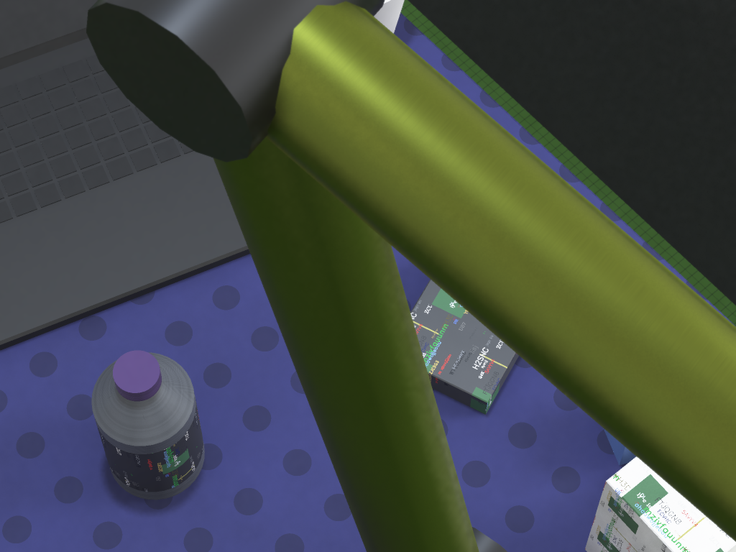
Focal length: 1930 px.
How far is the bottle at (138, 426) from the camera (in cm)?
126.1
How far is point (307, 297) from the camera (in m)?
0.816
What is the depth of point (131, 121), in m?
1.460
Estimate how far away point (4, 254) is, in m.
1.408
